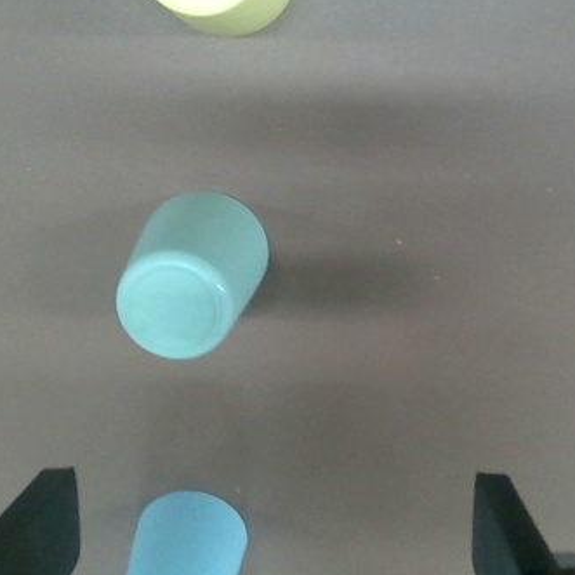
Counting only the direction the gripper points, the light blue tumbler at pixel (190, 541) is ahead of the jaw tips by 24.2 cm.
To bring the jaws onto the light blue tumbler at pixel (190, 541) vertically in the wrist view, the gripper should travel 15.6 cm down.
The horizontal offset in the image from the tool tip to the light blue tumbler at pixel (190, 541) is 7.3 cm left.
